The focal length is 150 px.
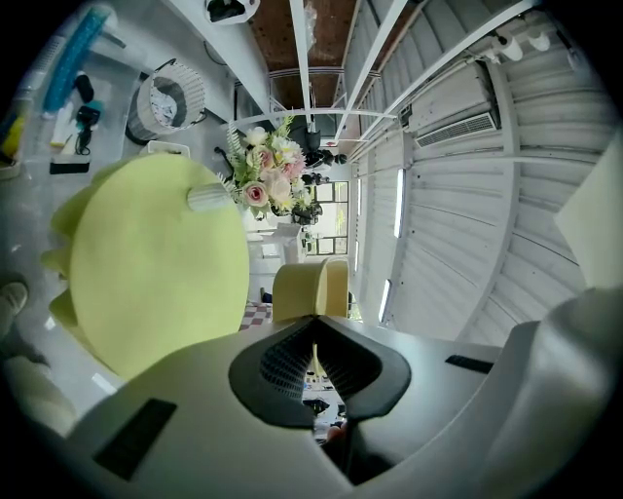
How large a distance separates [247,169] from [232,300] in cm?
50.6

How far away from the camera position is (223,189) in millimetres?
310

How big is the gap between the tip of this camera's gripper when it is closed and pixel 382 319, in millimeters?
4235

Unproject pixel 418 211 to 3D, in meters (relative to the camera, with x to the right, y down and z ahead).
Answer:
(2.063, -0.710, 2.483)

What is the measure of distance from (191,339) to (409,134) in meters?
3.869

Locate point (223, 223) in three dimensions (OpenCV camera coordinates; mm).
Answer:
(-324, -86, 486)

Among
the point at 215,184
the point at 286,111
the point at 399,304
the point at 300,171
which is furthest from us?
the point at 399,304

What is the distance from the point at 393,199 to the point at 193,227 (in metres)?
4.046

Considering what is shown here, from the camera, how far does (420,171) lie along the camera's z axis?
88.90 inches

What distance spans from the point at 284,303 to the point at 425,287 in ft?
10.264

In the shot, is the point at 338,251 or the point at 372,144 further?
the point at 338,251

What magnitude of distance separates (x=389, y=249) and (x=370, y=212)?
1.628m

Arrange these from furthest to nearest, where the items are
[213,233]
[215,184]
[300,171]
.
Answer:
[213,233], [215,184], [300,171]

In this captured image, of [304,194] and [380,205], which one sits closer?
[304,194]

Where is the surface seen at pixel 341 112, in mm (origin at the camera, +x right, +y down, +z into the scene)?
(329, -1550, 1328)

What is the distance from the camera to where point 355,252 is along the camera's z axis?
566.0 cm

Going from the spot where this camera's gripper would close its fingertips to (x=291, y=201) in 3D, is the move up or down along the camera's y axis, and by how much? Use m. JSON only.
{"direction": "up", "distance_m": 0.138}

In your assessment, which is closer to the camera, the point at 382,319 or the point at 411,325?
the point at 411,325

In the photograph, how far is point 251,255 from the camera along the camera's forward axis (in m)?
2.393

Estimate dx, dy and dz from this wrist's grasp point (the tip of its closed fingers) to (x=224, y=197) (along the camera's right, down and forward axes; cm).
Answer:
(-22.1, -17.4, 20.6)

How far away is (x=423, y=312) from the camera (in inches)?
89.83

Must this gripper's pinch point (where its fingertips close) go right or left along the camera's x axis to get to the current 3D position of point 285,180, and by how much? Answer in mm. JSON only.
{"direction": "left", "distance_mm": 51}

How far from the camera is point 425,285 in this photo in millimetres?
2309

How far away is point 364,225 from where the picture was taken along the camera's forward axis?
496.5cm

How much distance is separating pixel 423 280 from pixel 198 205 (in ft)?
10.658

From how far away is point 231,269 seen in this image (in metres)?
0.535

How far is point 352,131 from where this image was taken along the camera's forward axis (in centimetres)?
244.3
